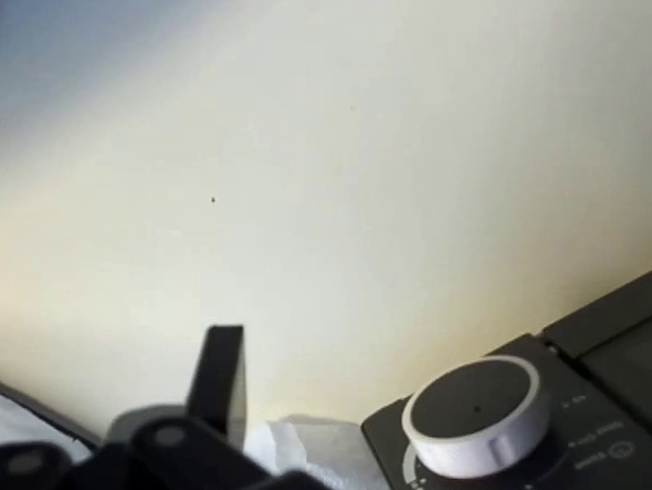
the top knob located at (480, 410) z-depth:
22.6 cm
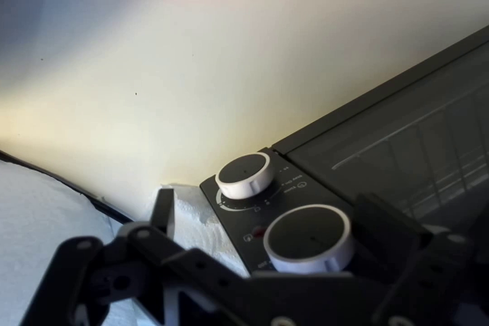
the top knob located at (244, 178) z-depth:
22.4 cm
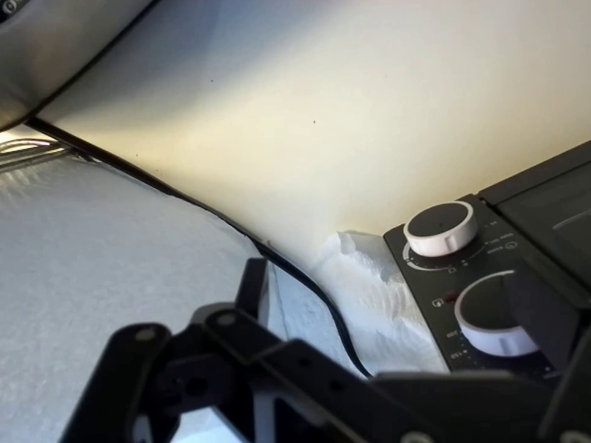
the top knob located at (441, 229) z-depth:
25.6 cm
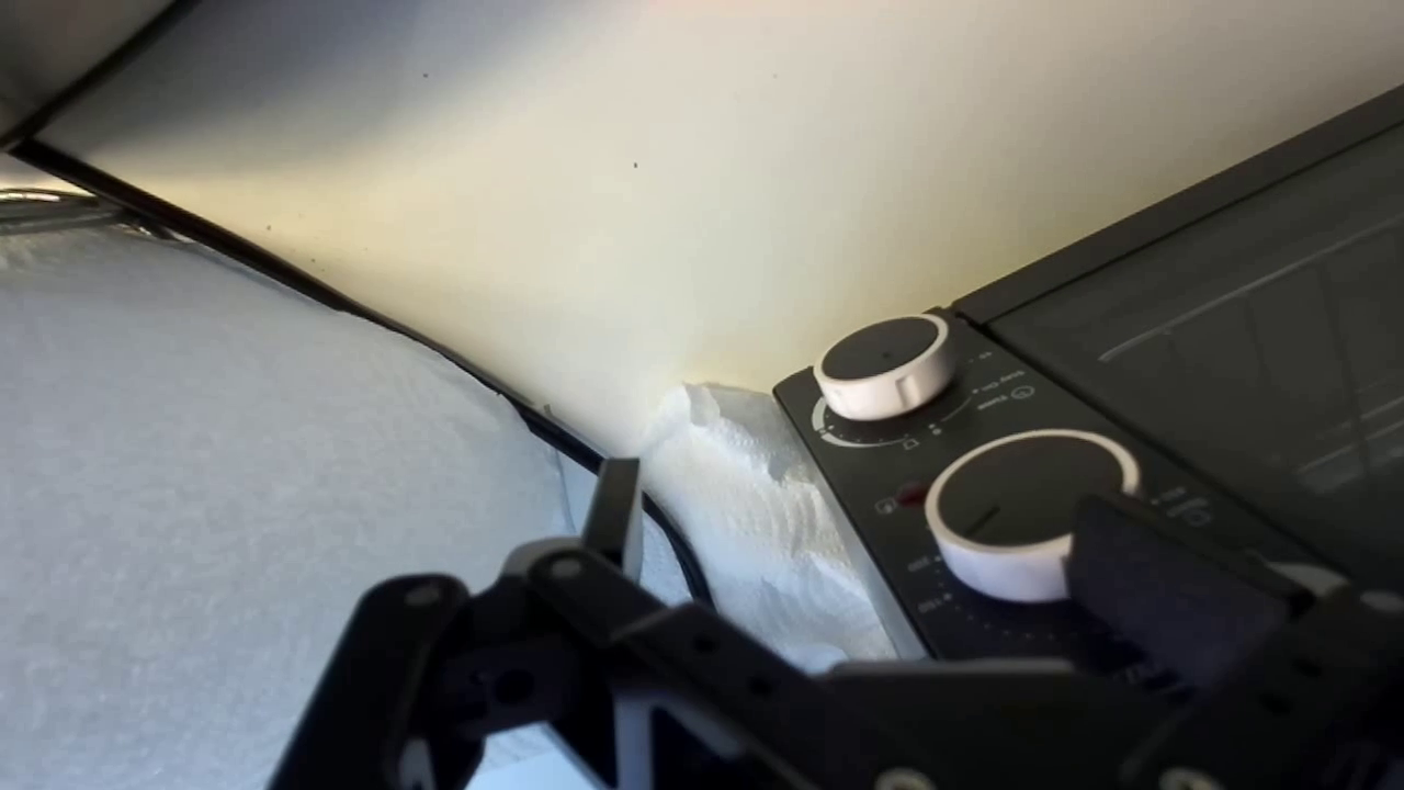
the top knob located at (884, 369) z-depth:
22.9 cm
